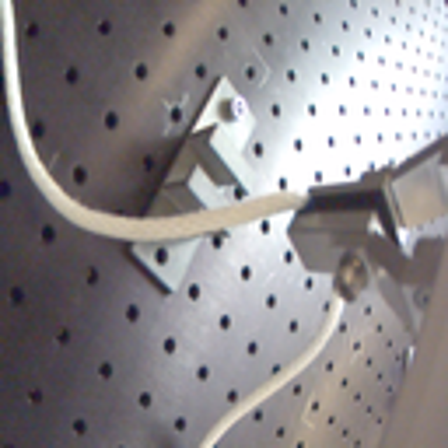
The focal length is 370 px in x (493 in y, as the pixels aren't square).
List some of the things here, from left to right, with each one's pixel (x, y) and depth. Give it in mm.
1. white cable: [99, 222], 127 mm
2. metal bracket: [211, 159], 174 mm

